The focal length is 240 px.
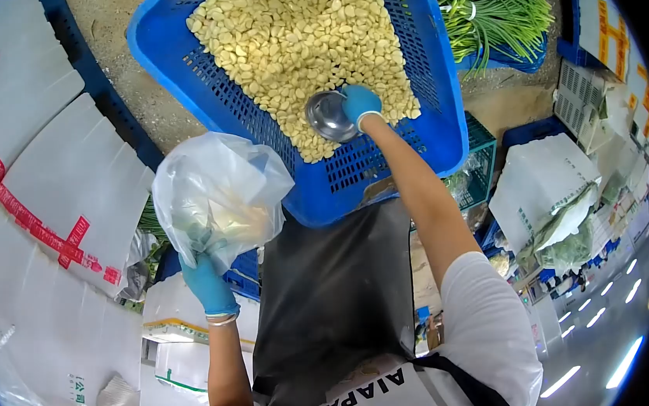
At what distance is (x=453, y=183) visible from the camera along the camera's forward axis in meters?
0.898

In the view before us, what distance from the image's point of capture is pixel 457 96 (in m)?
0.350

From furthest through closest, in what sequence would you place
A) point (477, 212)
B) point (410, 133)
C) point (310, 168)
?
point (477, 212)
point (310, 168)
point (410, 133)

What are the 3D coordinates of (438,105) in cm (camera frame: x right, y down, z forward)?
(25.5, -21.0, 45.3)

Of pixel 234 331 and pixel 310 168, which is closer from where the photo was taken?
pixel 234 331

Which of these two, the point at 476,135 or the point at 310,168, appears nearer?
the point at 310,168

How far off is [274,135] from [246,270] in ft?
2.933

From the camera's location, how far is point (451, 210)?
330mm

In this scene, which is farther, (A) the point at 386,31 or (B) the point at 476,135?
(B) the point at 476,135

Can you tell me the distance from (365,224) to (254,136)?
0.976 feet

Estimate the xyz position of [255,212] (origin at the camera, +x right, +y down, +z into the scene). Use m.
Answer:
(-0.122, 0.016, 0.415)

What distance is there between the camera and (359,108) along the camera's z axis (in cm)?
48.7

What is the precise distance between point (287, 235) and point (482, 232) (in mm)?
1852

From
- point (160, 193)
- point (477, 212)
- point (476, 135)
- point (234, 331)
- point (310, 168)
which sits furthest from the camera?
point (477, 212)

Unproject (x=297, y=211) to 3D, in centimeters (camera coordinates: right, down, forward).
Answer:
(-6.1, 1.8, 53.4)

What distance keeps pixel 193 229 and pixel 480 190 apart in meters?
1.227

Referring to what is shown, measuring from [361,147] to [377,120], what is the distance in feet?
0.678

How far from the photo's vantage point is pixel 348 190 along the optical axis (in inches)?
23.49

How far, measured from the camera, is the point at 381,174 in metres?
0.567

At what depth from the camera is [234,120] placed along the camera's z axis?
16.11 inches

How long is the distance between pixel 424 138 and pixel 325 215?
1.043ft

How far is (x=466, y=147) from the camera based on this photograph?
43.6 centimetres

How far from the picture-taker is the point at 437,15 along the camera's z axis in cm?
24.1
